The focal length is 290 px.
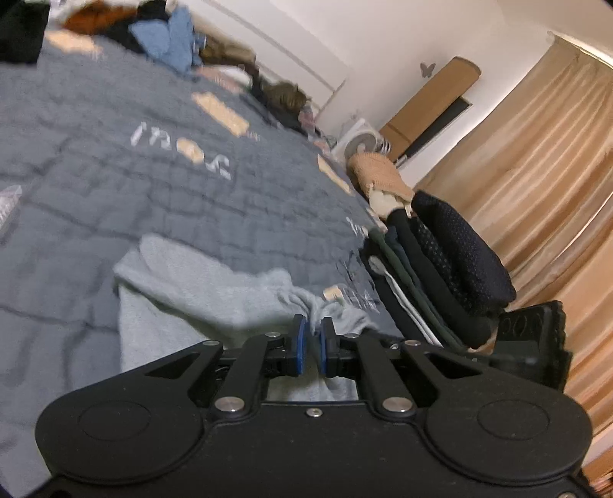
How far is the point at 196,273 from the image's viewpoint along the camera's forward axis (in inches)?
9.44

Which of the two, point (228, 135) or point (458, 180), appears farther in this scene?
point (458, 180)

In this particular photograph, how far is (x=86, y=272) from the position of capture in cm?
18.2

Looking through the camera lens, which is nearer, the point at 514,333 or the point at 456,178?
the point at 514,333

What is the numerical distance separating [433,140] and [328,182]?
4.216 feet

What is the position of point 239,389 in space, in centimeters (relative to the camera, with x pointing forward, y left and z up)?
(6.5, 1.9, -3.5)

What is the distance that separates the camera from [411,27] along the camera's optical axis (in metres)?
1.52

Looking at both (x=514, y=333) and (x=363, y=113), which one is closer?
(x=514, y=333)

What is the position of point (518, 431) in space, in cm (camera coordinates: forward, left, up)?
(4.1, -4.5, -3.9)

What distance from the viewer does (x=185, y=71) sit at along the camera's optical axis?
75.8 cm

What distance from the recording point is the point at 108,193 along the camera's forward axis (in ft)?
0.83

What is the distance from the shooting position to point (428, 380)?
2.71 inches

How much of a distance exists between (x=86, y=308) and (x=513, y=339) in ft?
1.18

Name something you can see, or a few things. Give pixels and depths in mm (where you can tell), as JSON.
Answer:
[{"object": "small white fan", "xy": [360, 144], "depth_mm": 1818}, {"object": "grey quilted bedspread", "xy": [115, 172], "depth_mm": 279}, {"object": "grey garment", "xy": [199, 284]}]

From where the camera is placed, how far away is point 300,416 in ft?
0.19

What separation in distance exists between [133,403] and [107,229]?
0.24 metres

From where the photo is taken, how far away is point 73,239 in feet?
0.62

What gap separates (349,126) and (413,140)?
0.47 m
